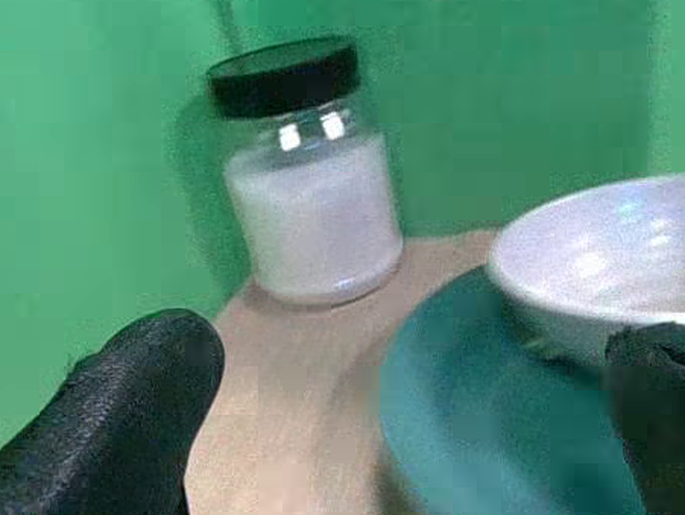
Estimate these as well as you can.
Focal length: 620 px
depth of pixel (151, 101)
Report lengths in m.
0.365 metres

At what distance from the camera does pixel (468, 313) appear, in m?
0.312 metres

Please tell me the depth of pixel (228, 104) as seen from the camera. Report lengths in m.
0.351 metres

checking depth order, pixel (542, 468) or pixel (90, 37) nearer the camera?
pixel (542, 468)

Please compute the straight-line distance between pixel (506, 465) and pixel (476, 410). Report lengths in m.
0.032 metres

How far would I have to move to get from pixel (90, 37) to pixel (151, 101) in a straight line, in m?
0.047 metres

Give me the range from the camera to pixel (476, 410). Report lengths in m.
0.270 metres

